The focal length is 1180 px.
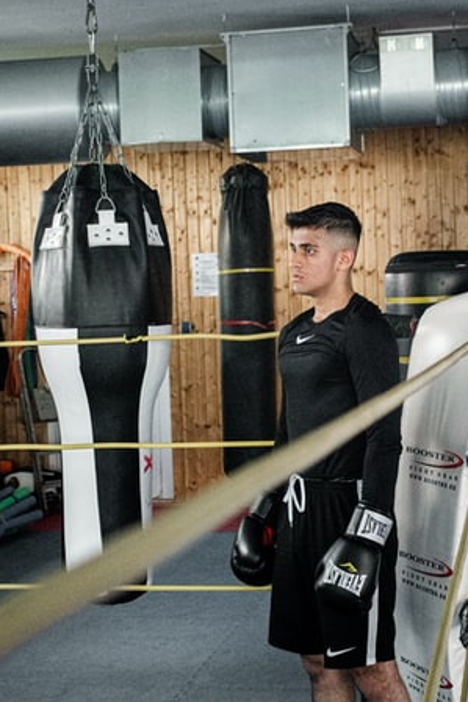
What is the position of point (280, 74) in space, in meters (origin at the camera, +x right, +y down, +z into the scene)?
(0.23, -1.38, 5.92)

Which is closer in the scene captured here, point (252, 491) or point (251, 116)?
point (252, 491)

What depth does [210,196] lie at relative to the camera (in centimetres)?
821

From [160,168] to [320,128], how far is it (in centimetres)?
258

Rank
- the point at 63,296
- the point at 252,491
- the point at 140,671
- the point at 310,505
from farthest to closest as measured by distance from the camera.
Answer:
the point at 140,671, the point at 63,296, the point at 310,505, the point at 252,491

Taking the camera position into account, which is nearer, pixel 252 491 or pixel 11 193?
pixel 252 491

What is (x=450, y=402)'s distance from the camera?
304 cm

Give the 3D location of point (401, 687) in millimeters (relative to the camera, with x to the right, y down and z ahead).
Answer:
(414, 831, 2905)

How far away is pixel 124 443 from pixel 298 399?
782 mm

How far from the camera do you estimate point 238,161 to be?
26.5 feet

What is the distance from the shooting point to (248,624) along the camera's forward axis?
5277 mm

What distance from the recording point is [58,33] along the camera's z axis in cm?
686

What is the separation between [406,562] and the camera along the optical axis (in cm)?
320

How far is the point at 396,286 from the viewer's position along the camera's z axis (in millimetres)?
4749

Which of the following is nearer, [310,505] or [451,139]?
[310,505]

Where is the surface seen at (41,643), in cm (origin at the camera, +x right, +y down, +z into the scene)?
(-83, 126, 508)

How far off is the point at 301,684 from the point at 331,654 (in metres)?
1.66

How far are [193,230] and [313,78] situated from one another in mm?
2500

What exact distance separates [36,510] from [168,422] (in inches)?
48.9

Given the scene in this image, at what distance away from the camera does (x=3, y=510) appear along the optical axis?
24.2 ft

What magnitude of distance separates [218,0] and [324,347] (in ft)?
12.1

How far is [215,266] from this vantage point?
27.0ft

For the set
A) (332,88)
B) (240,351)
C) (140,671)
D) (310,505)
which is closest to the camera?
(310,505)
